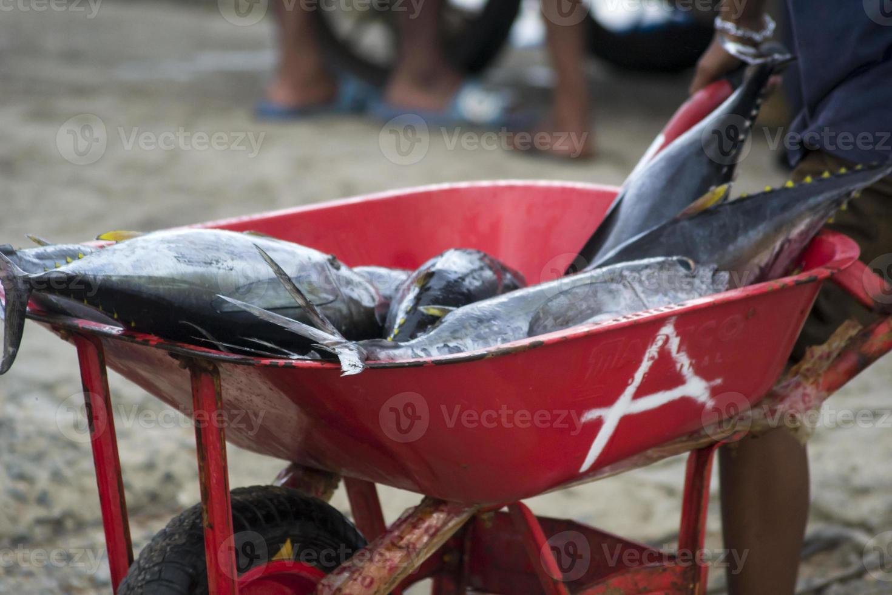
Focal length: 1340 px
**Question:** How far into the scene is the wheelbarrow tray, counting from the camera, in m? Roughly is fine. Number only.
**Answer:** 1.4

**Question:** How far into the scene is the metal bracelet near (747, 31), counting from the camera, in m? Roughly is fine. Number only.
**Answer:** 1.7

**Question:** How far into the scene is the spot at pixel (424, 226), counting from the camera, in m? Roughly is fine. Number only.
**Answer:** 1.7

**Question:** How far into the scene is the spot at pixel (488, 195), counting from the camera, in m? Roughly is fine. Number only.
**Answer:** 1.8

